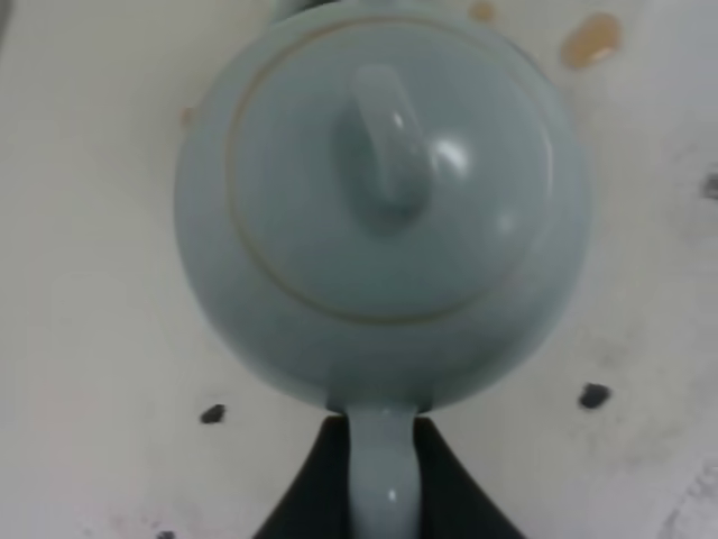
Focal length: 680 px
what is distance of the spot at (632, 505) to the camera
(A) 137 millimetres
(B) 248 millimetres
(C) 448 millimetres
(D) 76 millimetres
(B) 248 millimetres
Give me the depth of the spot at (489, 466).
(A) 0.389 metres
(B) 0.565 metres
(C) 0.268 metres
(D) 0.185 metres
(C) 0.268 metres
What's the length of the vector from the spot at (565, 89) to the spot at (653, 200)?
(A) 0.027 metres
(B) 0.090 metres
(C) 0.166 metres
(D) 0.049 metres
(D) 0.049 metres
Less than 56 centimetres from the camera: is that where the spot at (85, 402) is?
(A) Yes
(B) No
(A) Yes
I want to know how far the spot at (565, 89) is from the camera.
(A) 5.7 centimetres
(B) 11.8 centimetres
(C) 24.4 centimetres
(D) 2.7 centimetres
(C) 24.4 centimetres
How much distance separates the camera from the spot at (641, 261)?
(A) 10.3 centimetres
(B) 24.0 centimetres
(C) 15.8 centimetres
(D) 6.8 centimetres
(B) 24.0 centimetres
